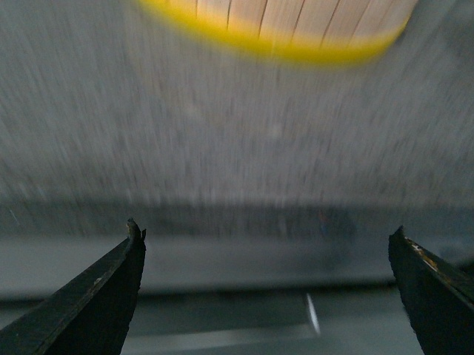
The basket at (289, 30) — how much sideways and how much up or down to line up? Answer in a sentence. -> The move is 23 millimeters right and 60 millimeters up.
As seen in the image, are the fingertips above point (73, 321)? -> Yes.
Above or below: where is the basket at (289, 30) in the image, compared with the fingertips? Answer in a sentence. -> In the image, the basket at (289, 30) is above the fingertips.
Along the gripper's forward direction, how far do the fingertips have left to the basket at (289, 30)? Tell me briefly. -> 119 millimeters along the approach axis.
